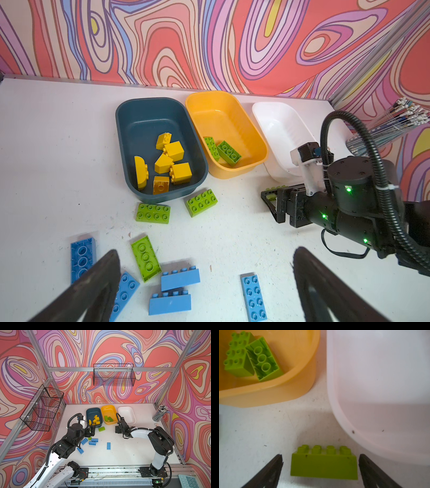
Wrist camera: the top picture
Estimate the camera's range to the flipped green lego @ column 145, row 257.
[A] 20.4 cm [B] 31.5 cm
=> B
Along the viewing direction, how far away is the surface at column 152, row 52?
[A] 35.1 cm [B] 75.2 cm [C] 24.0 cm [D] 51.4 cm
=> D
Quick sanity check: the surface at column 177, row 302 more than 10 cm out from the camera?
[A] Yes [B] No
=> A
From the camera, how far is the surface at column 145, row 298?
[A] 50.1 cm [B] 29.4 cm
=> B
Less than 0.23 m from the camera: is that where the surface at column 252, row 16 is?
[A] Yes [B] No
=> B
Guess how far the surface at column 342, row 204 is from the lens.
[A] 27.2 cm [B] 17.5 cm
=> A
